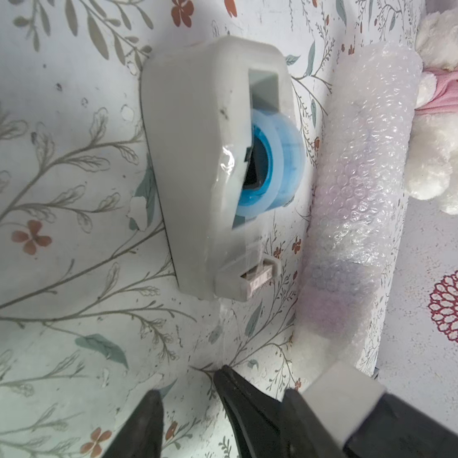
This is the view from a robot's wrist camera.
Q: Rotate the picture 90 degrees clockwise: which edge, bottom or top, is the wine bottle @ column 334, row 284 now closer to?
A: bottom
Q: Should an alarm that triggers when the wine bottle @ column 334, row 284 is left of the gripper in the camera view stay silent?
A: yes
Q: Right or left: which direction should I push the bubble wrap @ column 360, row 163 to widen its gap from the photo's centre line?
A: right
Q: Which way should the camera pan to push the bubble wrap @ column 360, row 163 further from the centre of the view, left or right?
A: left
